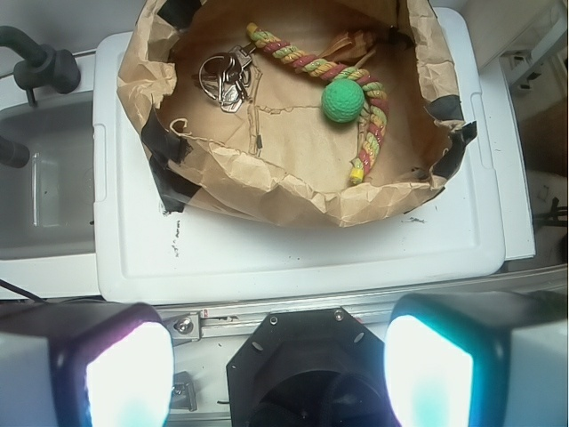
<question>Does this frame include the ball? (Y/N)</question>
<answer>Y</answer>
<question>how about the bag at (267, 178), is it farther than 0.49 m from the camera
(Y/N)
If it isn't there, say absent.</question>
<answer>N</answer>
<question>Let me know the depth of the surface at (517, 254).</question>
<answer>0.305 m</answer>
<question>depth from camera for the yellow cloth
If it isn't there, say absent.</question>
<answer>absent</answer>
